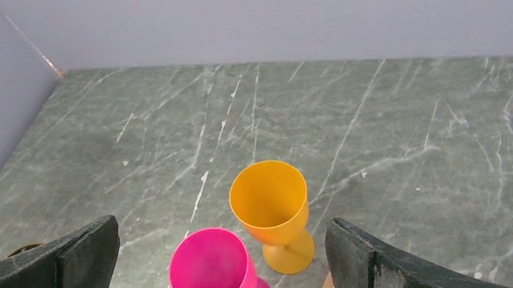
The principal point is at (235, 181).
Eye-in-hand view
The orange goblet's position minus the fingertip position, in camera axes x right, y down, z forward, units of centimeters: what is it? (4.4, -0.4, 27.7)
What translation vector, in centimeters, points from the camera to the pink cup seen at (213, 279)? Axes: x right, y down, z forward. (-2.5, 11.6, 41.5)
